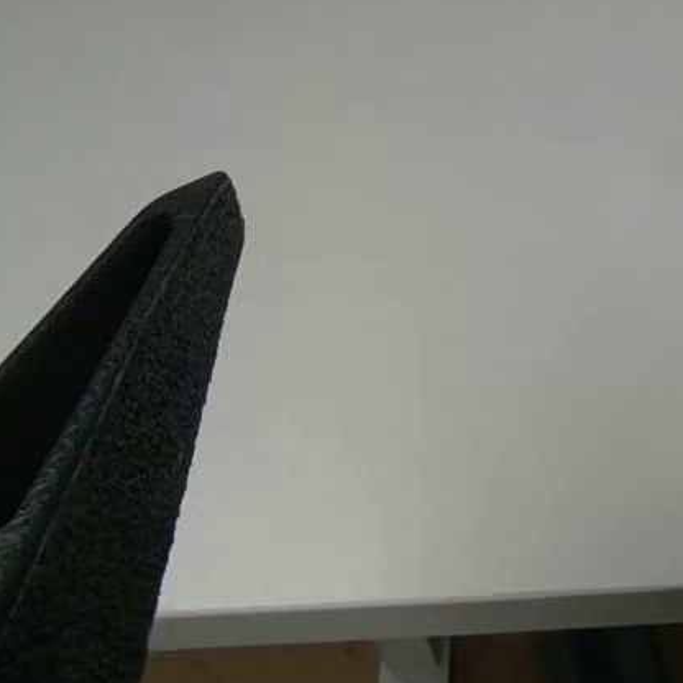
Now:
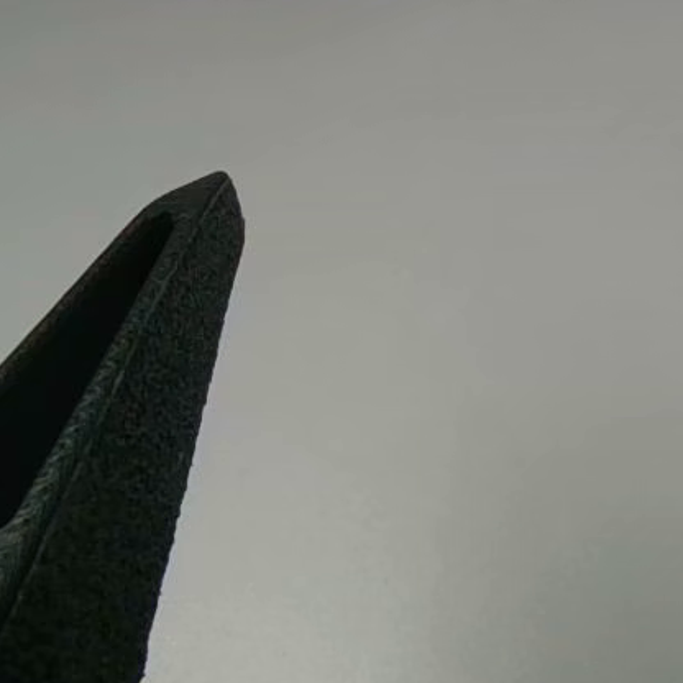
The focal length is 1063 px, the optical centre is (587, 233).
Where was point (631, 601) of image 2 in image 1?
[586, 502]
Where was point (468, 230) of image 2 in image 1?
[426, 167]
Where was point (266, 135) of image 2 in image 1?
[227, 81]
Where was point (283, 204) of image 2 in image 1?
[247, 149]
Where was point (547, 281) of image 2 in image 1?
[502, 213]
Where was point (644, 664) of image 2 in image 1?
[598, 556]
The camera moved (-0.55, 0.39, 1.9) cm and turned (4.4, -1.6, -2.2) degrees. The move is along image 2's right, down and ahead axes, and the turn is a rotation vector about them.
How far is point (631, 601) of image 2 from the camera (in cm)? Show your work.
In image 1: (586, 502)
Lens distortion: small
Corrected for the turn = (586, 502) rotated by (-4.4, 1.6, 2.2) degrees = (604, 591)
Parallax in x = 604 - 631 = -27 px
Pixels from centre = 604 - 587 = 17 px
Depth = (focal length * move right - pixels from centre * move ahead) / parallax = (1063 * (-0.55) - 17 * 1.9) / (-27) = (-584.65 - 32.3) / (-27) = -616.95 / (-27) = 22.9 cm
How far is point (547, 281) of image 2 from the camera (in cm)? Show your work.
In image 1: (502, 213)
Lens distortion: small
Corrected for the turn = (502, 213) rotated by (-4.4, 1.6, 2.2) degrees = (531, 292)
Parallax in x = 531 - 547 = -16 px
Pixels from centre = 531 - 587 = -56 px
Depth = (focal length * move right - pixels from centre * move ahead) / parallax = (1063 * (-0.55) - (-56) * 1.9) / (-16) = (-584.65 - (-106.4)) / (-16) = -478.25 / (-16) = 29.9 cm
